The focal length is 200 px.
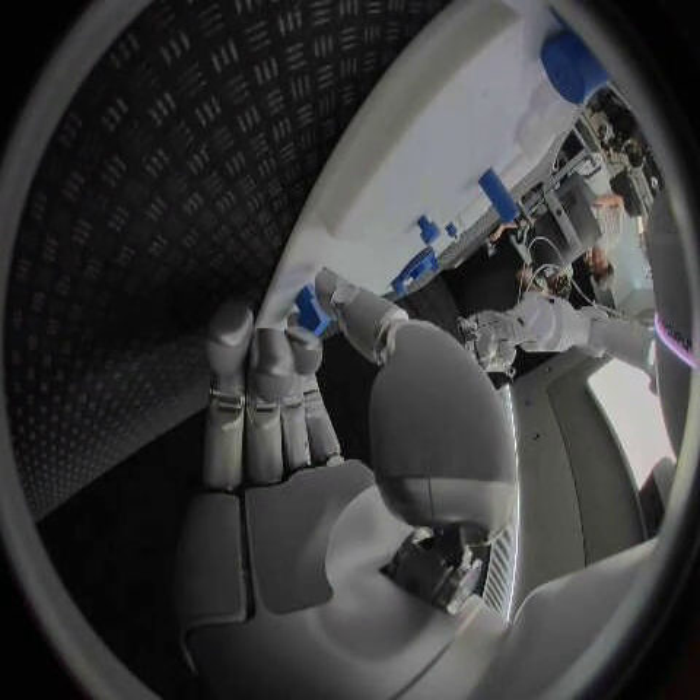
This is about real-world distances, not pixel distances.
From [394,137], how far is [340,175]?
0.023 metres

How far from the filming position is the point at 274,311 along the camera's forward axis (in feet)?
0.414

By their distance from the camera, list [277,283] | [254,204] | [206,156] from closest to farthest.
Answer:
[206,156] → [254,204] → [277,283]

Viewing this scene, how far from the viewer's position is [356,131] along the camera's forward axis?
0.052m

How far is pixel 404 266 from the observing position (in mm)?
255

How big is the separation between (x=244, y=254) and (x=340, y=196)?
4.5 centimetres

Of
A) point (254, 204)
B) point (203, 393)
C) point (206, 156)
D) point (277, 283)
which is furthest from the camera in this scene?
point (203, 393)

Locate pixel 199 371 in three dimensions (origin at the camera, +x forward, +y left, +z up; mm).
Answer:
(121, 107, -12)

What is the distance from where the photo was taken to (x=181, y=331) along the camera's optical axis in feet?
0.262

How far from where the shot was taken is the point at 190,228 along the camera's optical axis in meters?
0.048

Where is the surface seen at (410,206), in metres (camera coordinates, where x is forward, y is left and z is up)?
(0.089, -0.034, 0.060)

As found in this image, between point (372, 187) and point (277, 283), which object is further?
point (277, 283)

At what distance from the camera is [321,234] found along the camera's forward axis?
9.0 centimetres

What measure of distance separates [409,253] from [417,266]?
0.048m

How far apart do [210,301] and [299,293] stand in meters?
0.058

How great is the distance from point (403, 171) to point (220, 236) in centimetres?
7.1

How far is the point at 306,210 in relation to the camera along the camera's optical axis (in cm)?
7.5

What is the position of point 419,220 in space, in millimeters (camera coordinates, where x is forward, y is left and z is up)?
(110, -47, 65)

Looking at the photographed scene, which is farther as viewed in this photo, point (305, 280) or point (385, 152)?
point (305, 280)

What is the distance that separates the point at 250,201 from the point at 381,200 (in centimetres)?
5.0

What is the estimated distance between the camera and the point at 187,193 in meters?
0.039

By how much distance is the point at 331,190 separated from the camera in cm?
6.6
